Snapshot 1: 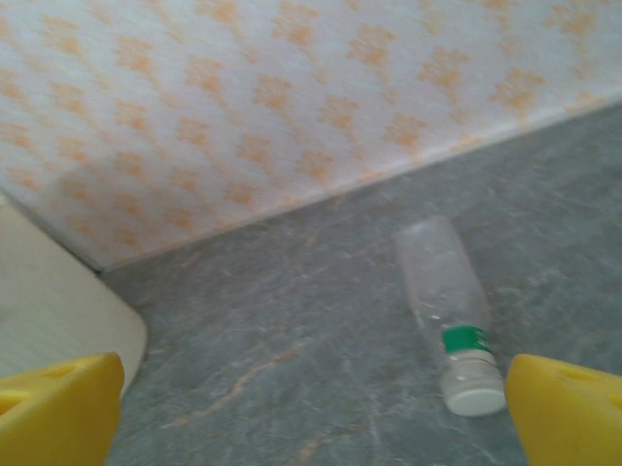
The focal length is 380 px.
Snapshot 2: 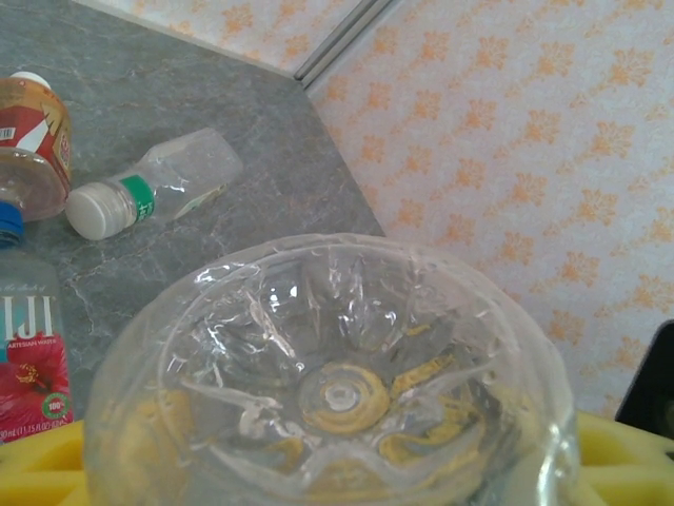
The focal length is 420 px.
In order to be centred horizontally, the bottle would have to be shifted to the right.
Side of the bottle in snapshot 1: right.
